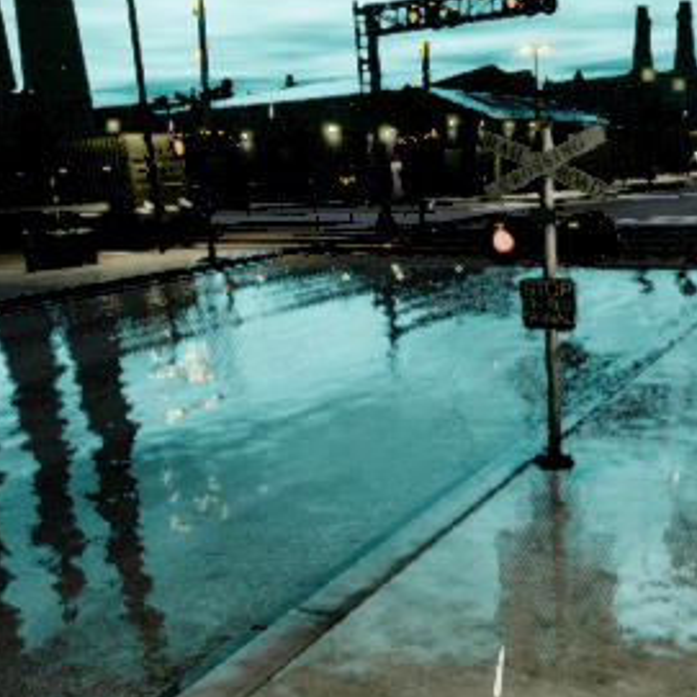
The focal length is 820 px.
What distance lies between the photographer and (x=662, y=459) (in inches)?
268

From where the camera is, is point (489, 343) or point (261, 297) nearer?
point (489, 343)

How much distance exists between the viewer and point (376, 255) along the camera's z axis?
83.6ft

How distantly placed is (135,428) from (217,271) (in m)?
15.3

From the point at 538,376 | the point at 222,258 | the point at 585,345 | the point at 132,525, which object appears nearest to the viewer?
the point at 132,525

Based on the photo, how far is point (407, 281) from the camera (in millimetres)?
20592

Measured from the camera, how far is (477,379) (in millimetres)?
10941

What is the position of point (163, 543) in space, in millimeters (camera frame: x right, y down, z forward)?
(-1423, 1565, 6931)

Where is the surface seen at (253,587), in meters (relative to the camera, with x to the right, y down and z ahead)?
(-0.63, 1.69, 6.03)

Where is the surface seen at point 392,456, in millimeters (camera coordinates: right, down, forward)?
(491, 1090, 8354)

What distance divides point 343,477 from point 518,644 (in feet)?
11.9

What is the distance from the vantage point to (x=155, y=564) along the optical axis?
658cm

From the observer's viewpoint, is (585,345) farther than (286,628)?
Yes

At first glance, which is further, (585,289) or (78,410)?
(585,289)

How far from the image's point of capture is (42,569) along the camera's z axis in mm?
6729

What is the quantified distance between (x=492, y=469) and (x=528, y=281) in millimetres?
1633

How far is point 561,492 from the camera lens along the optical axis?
6.37m

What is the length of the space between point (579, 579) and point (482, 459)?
282cm

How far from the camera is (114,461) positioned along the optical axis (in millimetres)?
9074

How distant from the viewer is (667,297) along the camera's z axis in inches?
620

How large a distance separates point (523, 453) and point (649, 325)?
717 centimetres

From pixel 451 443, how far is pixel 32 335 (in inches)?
437

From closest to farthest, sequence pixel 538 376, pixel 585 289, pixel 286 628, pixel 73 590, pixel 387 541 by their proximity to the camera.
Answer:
pixel 286 628 → pixel 387 541 → pixel 73 590 → pixel 538 376 → pixel 585 289
